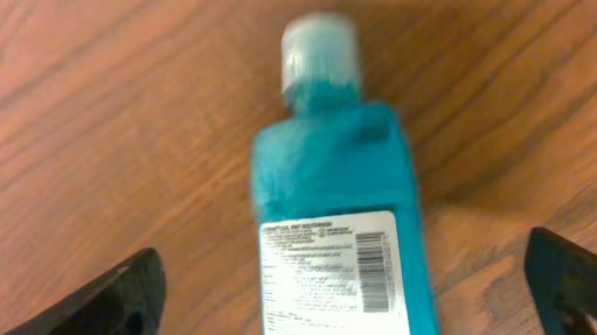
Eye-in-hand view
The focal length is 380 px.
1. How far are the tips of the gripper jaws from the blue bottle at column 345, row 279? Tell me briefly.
The gap is 0.039 m.
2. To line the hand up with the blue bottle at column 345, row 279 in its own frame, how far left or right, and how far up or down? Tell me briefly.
You'd move 0.004 m right and 0.029 m down.
